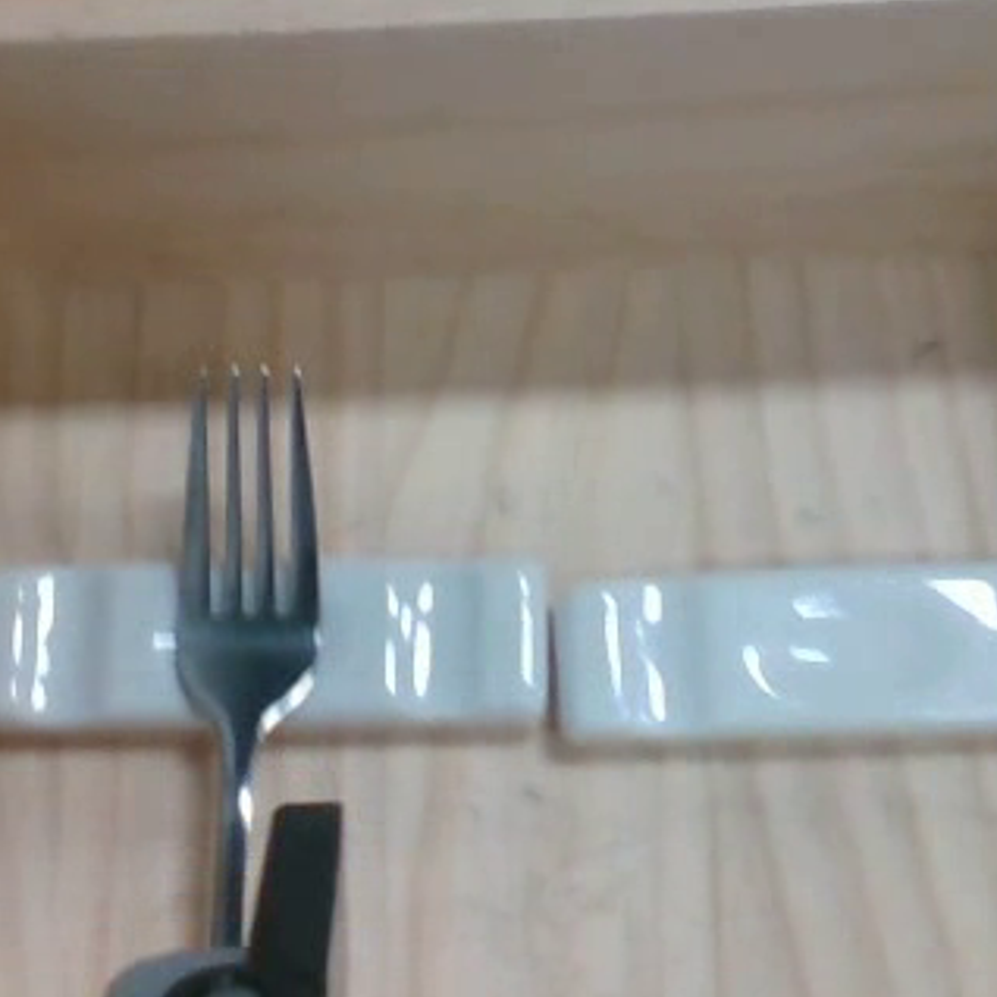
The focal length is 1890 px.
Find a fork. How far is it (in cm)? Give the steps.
Pixel: (242, 628)
Edge pixels: (177, 656), (315, 656)
Span in the image = 315 - 177 = 138 px
Actual span ≈ 2.7 cm
Distance from the camera = focal length × actual span / span in the image = 1890 × 2.7 / 138 = 37.0 cm
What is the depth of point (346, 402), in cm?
40.6
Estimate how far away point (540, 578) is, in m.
0.38
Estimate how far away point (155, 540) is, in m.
0.40
